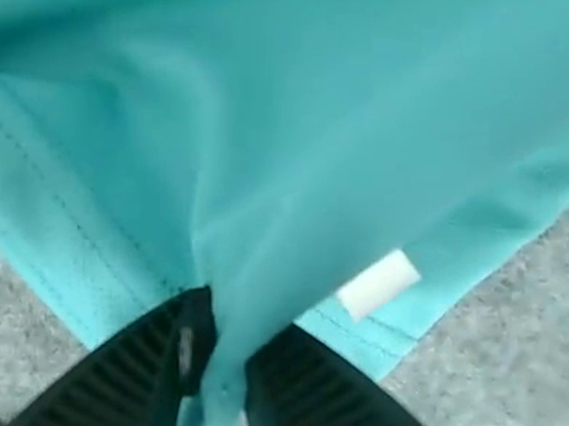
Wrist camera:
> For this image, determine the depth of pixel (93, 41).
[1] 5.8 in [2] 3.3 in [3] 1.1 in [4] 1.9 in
1
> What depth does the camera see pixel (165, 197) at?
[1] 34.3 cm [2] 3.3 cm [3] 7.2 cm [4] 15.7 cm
4
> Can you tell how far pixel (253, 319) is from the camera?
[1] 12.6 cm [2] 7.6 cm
1
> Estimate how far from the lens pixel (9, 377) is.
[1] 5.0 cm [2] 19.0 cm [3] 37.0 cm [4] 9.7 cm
2
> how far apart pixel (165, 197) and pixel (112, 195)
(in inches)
0.5 in
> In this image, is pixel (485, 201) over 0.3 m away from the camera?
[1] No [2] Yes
1
